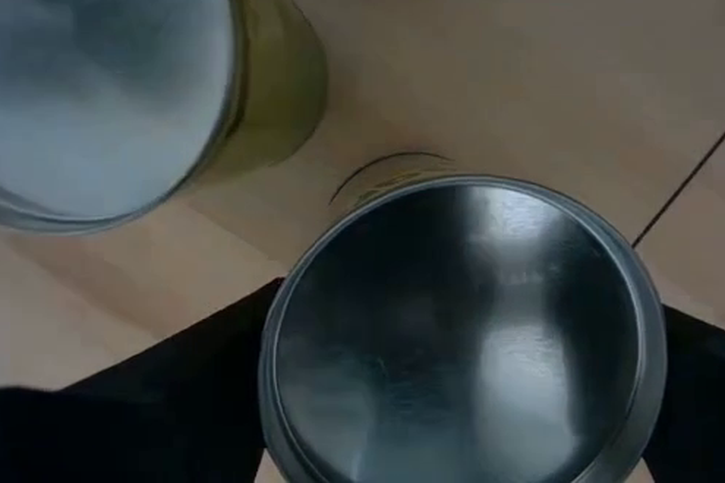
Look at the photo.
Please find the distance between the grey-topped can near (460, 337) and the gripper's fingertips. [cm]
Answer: 2.8 centimeters
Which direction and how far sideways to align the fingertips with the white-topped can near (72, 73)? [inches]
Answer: 2.7 inches to the left
